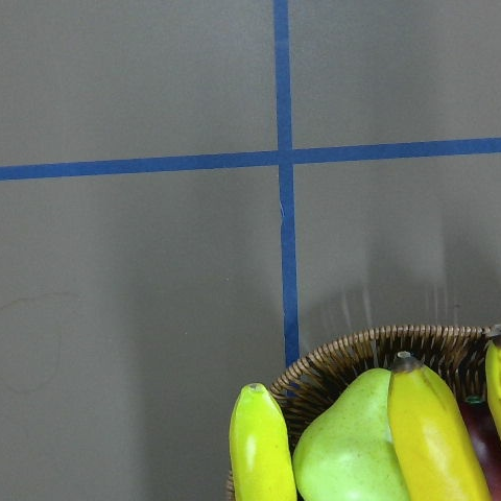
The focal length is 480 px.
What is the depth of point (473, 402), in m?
0.284
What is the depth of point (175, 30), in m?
0.339
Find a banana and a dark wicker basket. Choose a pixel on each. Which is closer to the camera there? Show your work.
Banana: at (439, 463), depth ≈ 22.6 cm
Dark wicker basket: at (314, 381), depth ≈ 30.5 cm
Depths: 22.6 < 30.5
Closer: banana
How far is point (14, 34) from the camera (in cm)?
35.1
